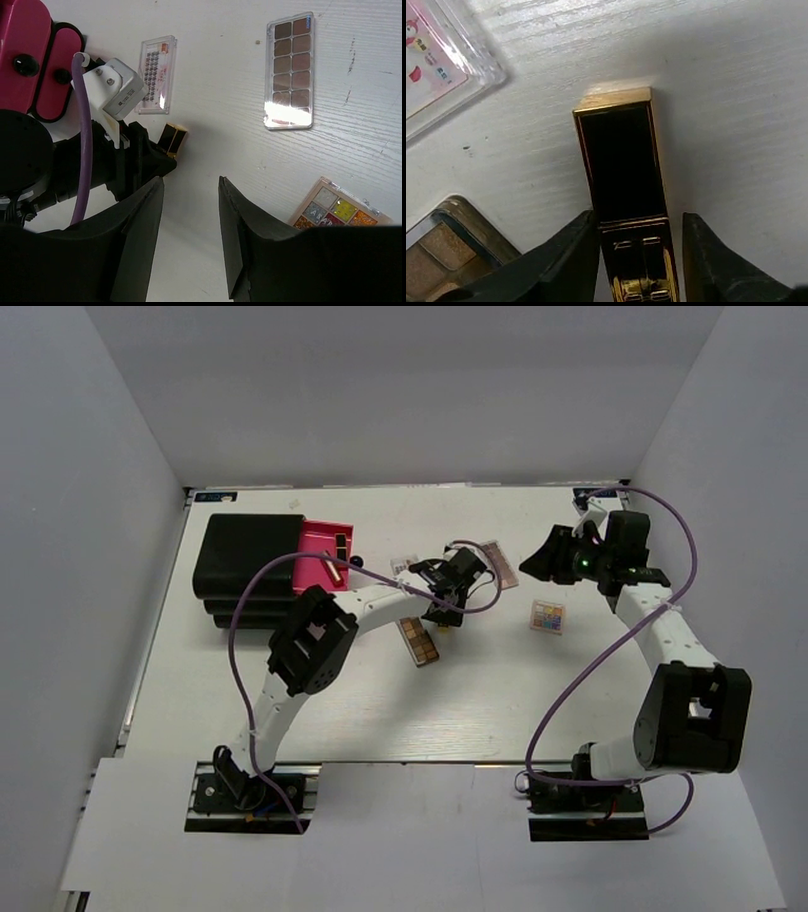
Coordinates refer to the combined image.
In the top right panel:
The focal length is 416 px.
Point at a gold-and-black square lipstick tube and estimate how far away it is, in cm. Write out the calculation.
Location: (624, 162)
Opposite edges: (593, 207), (664, 197)
Size in the image = √((664 - 593)² + (207 - 197)²) = 72 px
Real size ≈ 2.2 cm
Depth = focal length · real size / size in the image = 416 · 2.2 / 72 = 12.7 cm
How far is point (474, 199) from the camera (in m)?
0.148
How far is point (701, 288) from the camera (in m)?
0.084
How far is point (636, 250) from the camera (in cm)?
13.5
